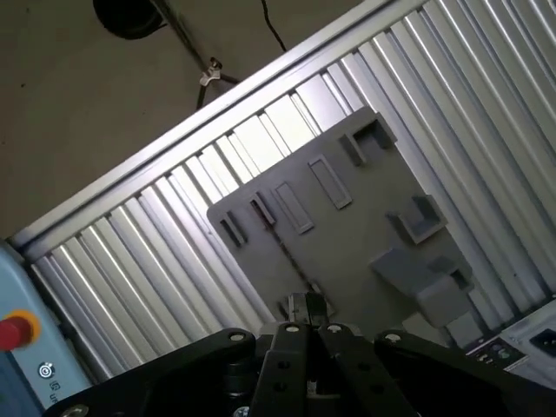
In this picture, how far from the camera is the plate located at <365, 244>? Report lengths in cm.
36.4

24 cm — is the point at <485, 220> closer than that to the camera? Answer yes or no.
no

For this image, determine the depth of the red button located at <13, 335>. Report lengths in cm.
31.7

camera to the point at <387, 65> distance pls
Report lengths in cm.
36.2

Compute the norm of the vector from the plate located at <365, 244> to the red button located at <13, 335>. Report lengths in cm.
35.2

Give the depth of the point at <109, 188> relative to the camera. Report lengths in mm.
369

